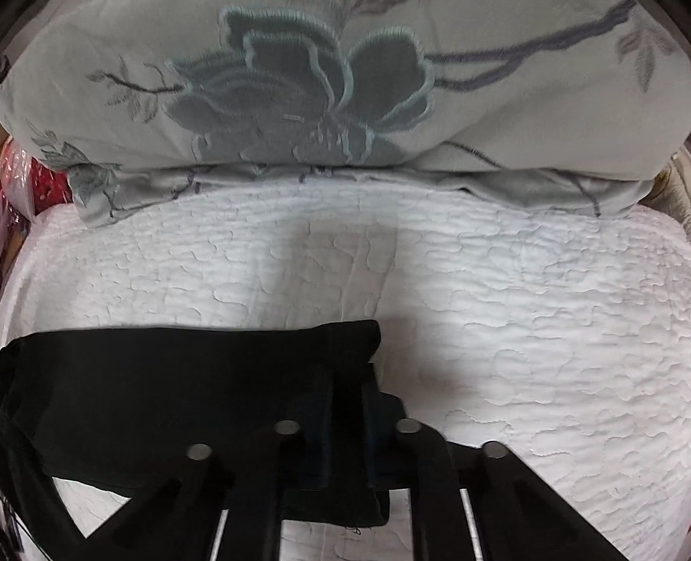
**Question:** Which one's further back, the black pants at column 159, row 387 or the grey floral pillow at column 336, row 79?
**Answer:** the black pants

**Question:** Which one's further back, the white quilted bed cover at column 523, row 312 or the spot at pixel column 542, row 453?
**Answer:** the white quilted bed cover at column 523, row 312

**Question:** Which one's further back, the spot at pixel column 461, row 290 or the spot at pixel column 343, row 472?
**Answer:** the spot at pixel column 461, row 290

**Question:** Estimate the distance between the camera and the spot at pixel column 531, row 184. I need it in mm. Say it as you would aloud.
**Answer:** one hundred sixty millimetres

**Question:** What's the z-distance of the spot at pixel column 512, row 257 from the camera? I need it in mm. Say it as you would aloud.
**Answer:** one hundred fifty-two millimetres

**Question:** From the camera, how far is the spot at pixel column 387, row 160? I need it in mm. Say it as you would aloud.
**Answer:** one hundred seventy-three millimetres

